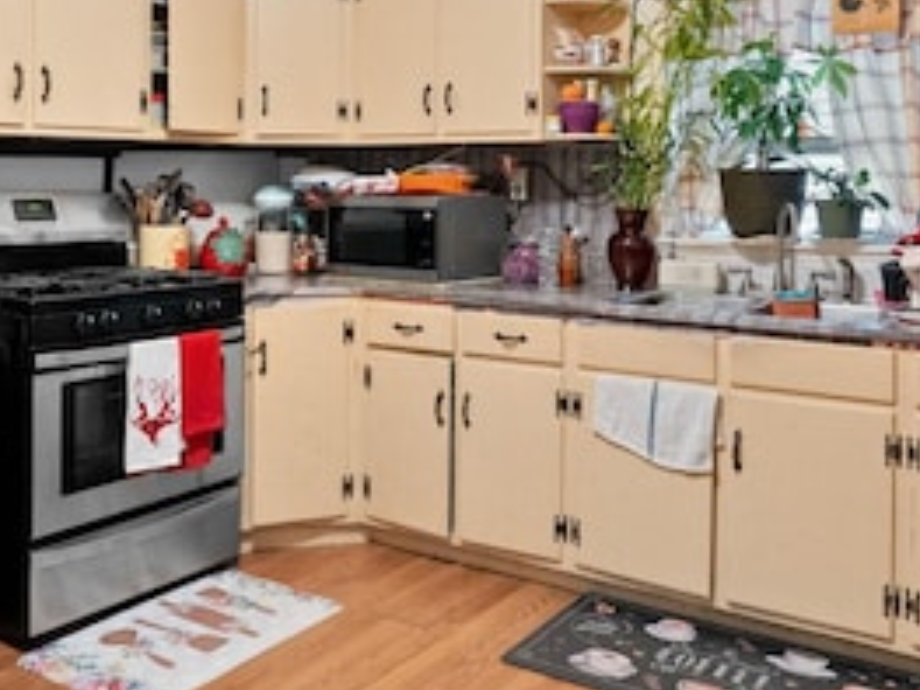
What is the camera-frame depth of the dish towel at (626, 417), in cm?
322.6
